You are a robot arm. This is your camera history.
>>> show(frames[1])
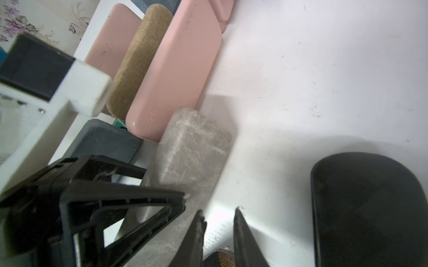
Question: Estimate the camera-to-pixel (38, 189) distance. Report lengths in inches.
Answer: 4 inches.

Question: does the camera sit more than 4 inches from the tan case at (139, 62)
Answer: Yes.

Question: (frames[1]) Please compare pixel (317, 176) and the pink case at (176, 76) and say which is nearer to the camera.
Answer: Pixel (317, 176).

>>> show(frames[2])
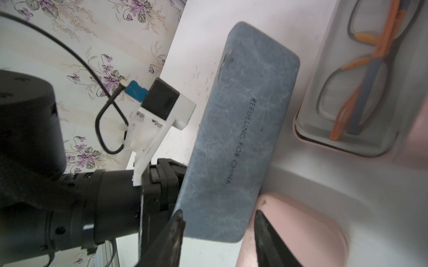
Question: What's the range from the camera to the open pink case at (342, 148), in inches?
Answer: 5 inches.

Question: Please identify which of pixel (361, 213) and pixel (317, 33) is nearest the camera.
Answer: Pixel (361, 213).

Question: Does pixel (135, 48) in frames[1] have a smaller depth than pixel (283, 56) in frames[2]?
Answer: No.

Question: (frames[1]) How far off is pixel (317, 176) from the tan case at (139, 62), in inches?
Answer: 9 inches.

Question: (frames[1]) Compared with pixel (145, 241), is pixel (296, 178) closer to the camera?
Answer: No.

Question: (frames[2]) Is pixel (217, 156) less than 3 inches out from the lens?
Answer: No.

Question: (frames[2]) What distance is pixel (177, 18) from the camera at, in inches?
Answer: 20 inches.

